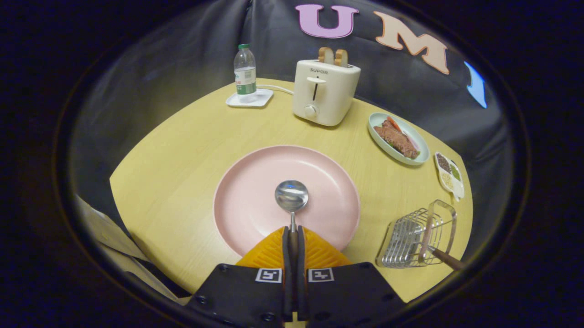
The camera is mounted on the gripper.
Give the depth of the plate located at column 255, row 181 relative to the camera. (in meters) 0.227 m
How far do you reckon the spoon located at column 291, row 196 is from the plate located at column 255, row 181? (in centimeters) 7.1 cm
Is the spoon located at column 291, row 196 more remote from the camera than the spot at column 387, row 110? Nope
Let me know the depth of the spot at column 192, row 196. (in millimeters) 210 mm
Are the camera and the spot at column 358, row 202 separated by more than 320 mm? Nope
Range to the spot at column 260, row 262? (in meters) 0.080 m
